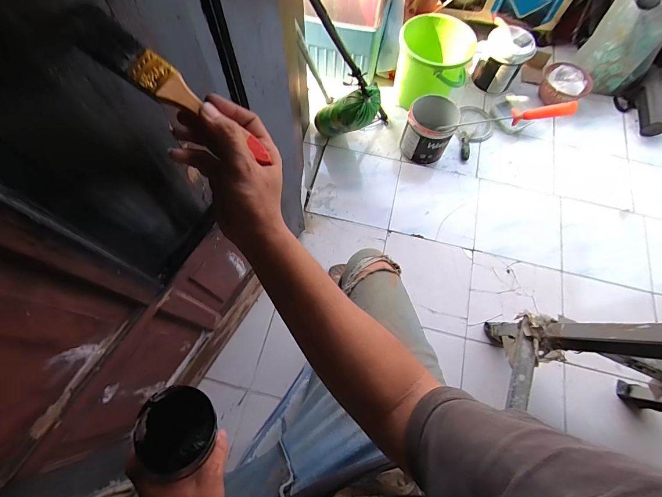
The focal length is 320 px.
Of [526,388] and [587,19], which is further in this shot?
[587,19]

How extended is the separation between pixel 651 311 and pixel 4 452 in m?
1.60

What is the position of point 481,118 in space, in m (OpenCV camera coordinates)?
(0.639, -0.555, 1.373)

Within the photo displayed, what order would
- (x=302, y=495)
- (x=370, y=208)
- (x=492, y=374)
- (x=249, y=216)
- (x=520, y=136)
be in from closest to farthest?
1. (x=249, y=216)
2. (x=302, y=495)
3. (x=492, y=374)
4. (x=370, y=208)
5. (x=520, y=136)

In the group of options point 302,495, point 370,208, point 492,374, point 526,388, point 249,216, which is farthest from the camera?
point 370,208

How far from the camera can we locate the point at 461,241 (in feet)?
3.54

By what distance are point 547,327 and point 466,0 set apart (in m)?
1.52

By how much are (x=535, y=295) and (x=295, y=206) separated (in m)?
0.82

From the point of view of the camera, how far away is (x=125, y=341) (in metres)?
0.51

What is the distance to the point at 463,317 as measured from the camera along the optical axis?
99.6cm

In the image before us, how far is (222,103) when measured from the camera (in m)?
0.27

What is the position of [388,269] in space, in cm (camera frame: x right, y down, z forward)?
(9.8, 3.6, 55.3)

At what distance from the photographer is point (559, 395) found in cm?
92.2

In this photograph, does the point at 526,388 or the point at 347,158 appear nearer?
the point at 526,388

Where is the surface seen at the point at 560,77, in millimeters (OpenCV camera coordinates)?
(985, -734, 1384)

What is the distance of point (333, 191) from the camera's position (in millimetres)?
1176

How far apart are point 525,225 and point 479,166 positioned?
0.939 feet

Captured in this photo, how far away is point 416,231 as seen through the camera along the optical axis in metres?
1.12

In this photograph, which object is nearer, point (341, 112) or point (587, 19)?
point (341, 112)

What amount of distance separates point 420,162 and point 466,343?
675 millimetres

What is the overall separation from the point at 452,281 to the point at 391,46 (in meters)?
1.06

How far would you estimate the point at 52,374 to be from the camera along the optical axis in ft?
1.34

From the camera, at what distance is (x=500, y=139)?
135.2 cm
